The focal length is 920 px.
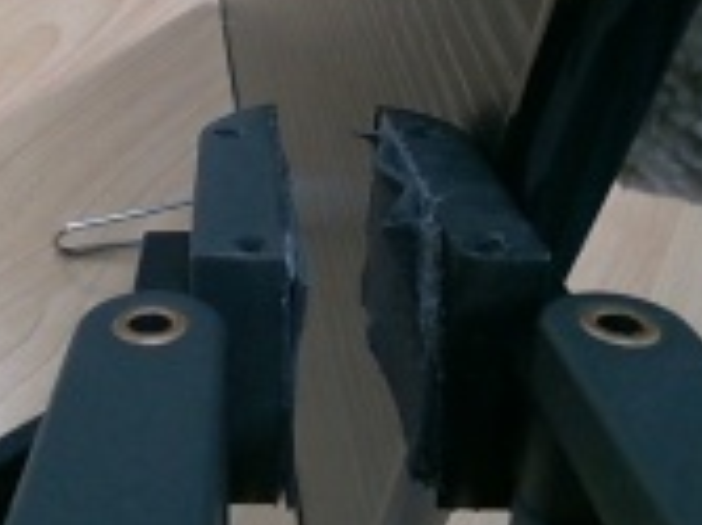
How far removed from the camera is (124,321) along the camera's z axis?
75 millimetres

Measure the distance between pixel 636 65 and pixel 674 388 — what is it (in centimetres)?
2.7

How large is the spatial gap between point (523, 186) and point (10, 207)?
0.252 m

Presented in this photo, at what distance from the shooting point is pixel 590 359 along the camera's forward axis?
7.4 centimetres

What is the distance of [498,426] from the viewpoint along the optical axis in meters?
0.088

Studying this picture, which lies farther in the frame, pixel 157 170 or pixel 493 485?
pixel 157 170

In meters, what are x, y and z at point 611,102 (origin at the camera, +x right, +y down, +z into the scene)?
(0.022, -0.014, 0.082)

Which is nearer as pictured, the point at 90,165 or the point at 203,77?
the point at 90,165

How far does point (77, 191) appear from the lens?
321 millimetres

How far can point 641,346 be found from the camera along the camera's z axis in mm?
76

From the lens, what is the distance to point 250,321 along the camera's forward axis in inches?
3.25

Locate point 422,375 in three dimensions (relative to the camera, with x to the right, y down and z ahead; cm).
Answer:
(0.6, 1.0, 8.7)

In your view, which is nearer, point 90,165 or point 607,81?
point 607,81

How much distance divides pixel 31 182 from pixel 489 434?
263mm

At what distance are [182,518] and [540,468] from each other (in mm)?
37

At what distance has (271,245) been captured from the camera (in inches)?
3.29

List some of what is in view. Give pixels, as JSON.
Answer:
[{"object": "small wire clip", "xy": [115, 228]}]

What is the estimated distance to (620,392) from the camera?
7.0 centimetres
